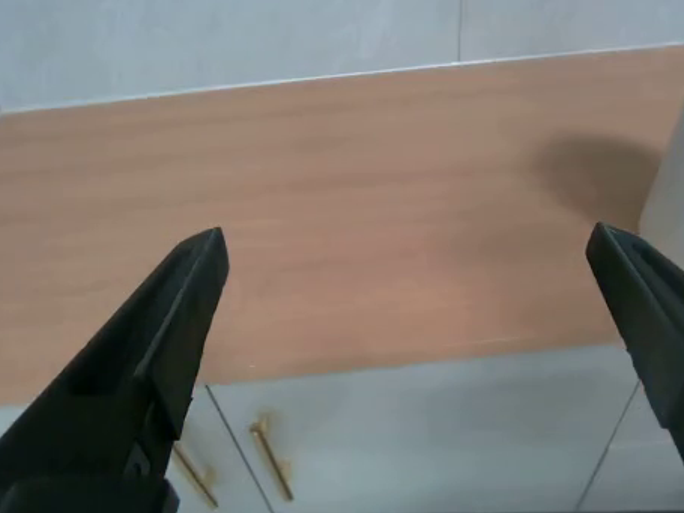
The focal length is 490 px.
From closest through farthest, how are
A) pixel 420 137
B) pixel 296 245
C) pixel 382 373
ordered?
1. pixel 382 373
2. pixel 296 245
3. pixel 420 137

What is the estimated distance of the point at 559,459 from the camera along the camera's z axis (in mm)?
572

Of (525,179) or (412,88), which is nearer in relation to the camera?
(525,179)

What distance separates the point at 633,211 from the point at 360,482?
43.0 centimetres

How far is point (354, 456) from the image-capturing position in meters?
0.516

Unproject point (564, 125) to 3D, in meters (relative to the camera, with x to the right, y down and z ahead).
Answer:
(0.303, -0.178, 0.648)

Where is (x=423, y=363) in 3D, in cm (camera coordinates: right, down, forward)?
(6.6, 8.7, 39.3)

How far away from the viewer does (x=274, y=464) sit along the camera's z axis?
487 mm

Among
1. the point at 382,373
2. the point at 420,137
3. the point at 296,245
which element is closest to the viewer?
the point at 382,373

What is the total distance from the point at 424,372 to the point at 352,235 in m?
0.171

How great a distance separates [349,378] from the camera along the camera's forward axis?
40.1 centimetres

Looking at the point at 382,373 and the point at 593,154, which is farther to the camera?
the point at 593,154

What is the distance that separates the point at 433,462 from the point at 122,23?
771mm

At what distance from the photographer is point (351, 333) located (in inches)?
16.27

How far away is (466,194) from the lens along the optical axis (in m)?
0.546

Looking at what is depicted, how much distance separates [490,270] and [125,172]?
48.8cm

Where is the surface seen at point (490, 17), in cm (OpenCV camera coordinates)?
(24.5, -39.1, 79.0)

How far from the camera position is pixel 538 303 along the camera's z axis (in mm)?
416

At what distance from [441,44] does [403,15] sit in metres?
0.081

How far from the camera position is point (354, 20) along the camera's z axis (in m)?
0.785

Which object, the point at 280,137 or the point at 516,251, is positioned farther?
the point at 280,137

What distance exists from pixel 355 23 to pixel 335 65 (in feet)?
0.245

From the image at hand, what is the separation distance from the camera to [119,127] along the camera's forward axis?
0.769 meters
